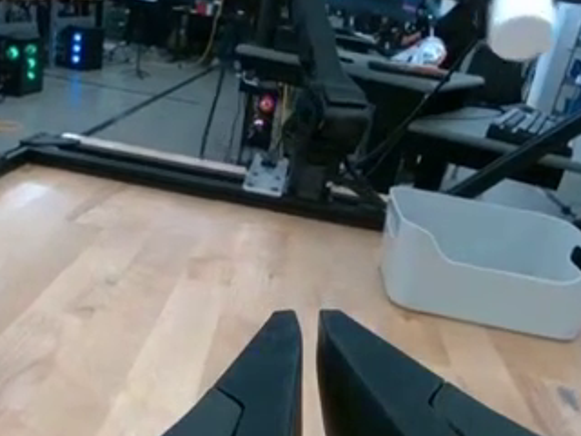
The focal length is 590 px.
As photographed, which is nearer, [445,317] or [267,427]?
[267,427]

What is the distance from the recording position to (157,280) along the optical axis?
505 mm

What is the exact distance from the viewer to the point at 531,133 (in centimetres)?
114.5

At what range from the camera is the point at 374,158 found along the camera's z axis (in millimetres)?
1195

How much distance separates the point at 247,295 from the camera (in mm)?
512

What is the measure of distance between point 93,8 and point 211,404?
5.25 meters

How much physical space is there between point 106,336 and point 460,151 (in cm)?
89.4

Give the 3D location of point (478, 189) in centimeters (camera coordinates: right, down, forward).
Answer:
(22.4, -3.3, 72.3)

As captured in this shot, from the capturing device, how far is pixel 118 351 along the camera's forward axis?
1.302 ft

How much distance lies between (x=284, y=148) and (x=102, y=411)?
0.47 meters

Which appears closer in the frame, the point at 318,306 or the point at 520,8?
the point at 520,8

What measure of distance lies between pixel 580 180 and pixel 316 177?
0.59 m

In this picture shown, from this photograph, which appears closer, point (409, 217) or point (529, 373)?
point (529, 373)

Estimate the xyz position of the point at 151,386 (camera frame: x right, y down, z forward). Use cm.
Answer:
(-9.0, 10.8, 37.1)

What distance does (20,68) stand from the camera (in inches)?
171.52

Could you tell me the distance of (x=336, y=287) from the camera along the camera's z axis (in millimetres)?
563

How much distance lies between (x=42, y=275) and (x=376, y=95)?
86.0 cm

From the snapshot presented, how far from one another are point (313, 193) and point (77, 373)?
17.11 inches

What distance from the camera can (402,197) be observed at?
636 millimetres

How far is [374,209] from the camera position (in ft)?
2.46

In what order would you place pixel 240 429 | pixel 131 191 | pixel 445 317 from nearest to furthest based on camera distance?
pixel 240 429
pixel 445 317
pixel 131 191

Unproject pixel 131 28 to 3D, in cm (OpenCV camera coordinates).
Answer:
(-131.4, -156.2, 478.2)

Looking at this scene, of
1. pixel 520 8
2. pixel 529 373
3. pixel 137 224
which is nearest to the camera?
pixel 520 8
